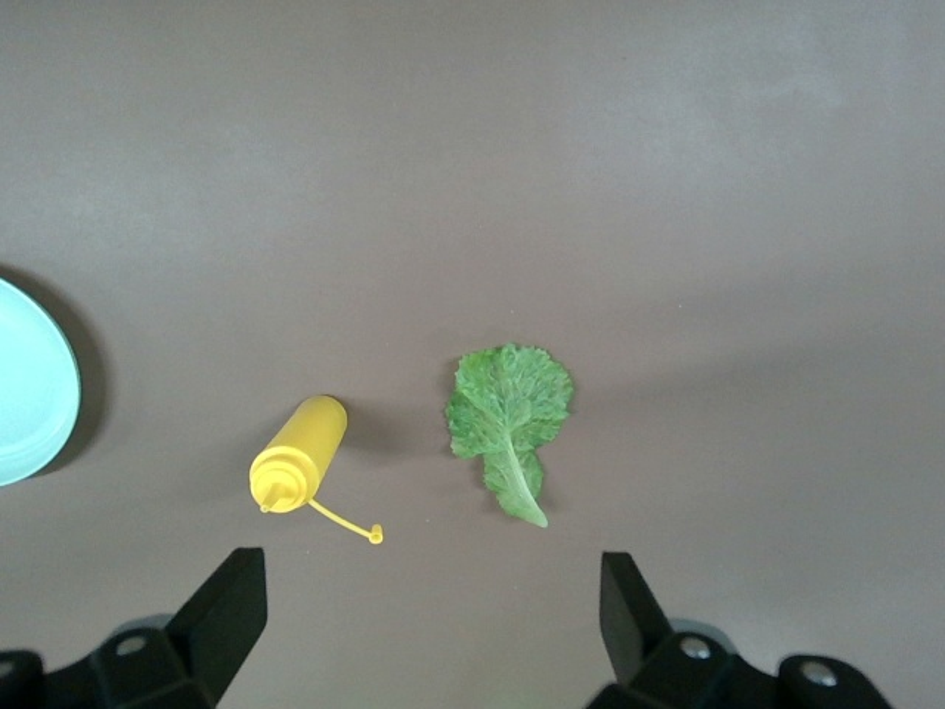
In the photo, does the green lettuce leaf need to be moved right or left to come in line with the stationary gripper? left
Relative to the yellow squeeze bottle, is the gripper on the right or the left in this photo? right
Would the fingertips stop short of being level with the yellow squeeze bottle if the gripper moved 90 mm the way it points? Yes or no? yes
